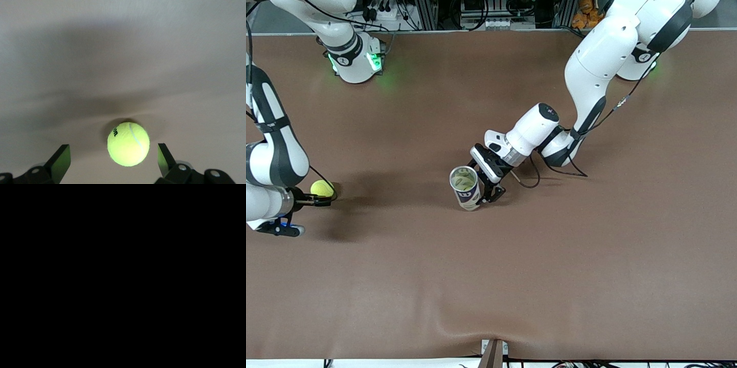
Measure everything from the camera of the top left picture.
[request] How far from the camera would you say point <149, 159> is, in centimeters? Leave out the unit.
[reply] 29.3
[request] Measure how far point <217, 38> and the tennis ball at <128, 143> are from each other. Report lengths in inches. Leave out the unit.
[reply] 7.3
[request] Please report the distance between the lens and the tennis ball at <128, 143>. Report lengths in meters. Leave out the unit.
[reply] 0.207
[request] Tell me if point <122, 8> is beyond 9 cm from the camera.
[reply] Yes.
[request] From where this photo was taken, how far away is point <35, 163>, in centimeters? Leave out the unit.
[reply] 28.6
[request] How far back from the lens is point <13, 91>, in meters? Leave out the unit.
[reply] 0.218
